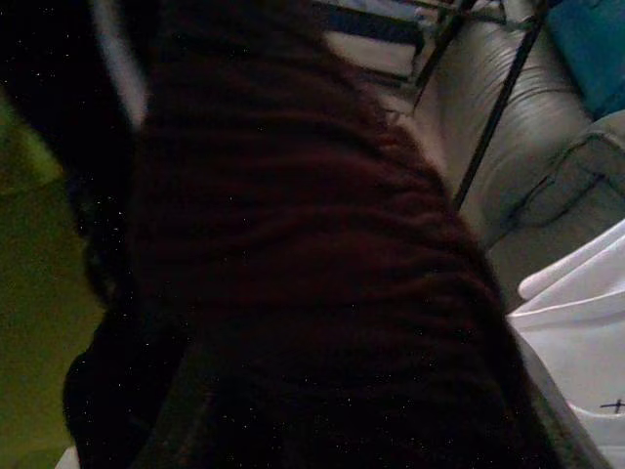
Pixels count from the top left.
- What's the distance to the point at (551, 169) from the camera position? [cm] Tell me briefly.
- Measured from the camera, the point at (551, 169) is 58.6 cm away.
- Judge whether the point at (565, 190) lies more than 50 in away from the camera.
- No.
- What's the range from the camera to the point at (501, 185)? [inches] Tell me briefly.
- The point at (501, 185) lies at roughly 26.5 in from the camera.
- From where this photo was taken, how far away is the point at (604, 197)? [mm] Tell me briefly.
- Measured from the camera, the point at (604, 197) is 509 mm away.
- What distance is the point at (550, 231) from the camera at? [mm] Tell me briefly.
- The distance from the camera to the point at (550, 231) is 606 mm.
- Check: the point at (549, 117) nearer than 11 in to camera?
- No.
